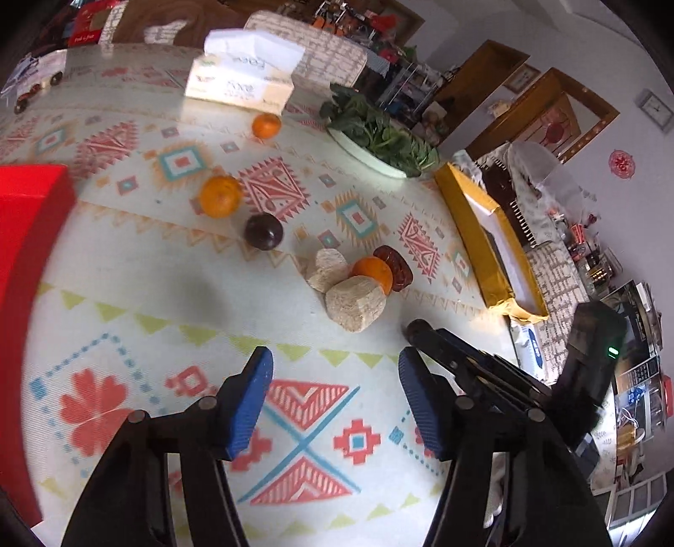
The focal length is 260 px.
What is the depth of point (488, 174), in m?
1.46
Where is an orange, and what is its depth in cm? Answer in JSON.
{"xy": [370, 266], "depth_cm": 19.7}
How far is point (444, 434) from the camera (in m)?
0.06
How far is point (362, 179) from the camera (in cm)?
31.2
